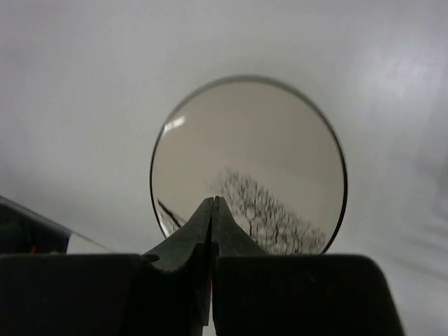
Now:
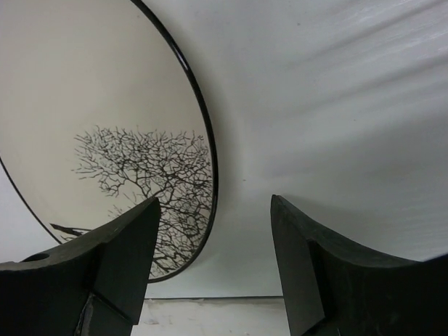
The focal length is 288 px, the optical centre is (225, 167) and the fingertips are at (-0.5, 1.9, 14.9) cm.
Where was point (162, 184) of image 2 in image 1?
[270, 235]
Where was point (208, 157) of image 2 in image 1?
[319, 247]
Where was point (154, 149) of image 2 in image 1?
[280, 216]
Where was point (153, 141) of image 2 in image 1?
[284, 211]
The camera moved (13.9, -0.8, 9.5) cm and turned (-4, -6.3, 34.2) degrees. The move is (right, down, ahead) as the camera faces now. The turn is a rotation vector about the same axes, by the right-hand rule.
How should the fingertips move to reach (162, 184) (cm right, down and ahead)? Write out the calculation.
Same point in image 1: (270, 235)
Lens distortion: small
With the camera's turn undone = (270, 235) rotated by (4, 6.3, -34.2) degrees = (326, 170)
Shift in x = 326 - 162 = 164 px
Pixels from centre = 326 - 225 = 101 px
Depth = (focal length · move right - pixels from centre · move ahead) / shift = (288 · 13.9 - 101 · 9.5) / 164 = (4003.2 - 959.5) / 164 = 3043.7 / 164 = 18.6 cm
Right of the camera = (x - centre x) · depth / focal length = (162 - 225) · 18.6 / 288 = -4.1 cm
Down from the camera = (y - centre y) · depth / focal length = (184 - 167) · 18.6 / 288 = 1.1 cm
From the fingertips = (right, down, depth) - fingertips = (-4.1, 1.1, 18.6) - (-0.5, 1.9, 14.9) = (-3.6, -0.8, 3.7) cm
Would closing now pinch that exact spot? no
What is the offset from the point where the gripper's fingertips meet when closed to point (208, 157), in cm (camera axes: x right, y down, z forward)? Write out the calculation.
Same point in image 1: (319, 247)
Lens distortion: small
With the camera's turn undone = (319, 247) rotated by (4, 6.3, -34.2) degrees = (377, 152)
Shift in x = 377 - 208 = 169 px
Pixels from centre = 377 - 225 = 152 px
Depth = (focal length · move right - pixels from centre · move ahead) / shift = (288 · 13.9 - 152 · 9.5) / 169 = (4003.2 - 1444) / 169 = 2559.2 / 169 = 15.1 cm
Right of the camera = (x - centre x) · depth / focal length = (208 - 225) · 15.1 / 288 = -0.9 cm
Down from the camera = (y - centre y) · depth / focal length = (157 - 167) · 15.1 / 288 = -0.5 cm
From the fingertips = (right, down, depth) - fingertips = (-0.9, -0.5, 15.1) - (-0.5, 1.9, 14.9) = (-0.4, -2.4, 0.2) cm
Would closing now pinch that exact spot? no
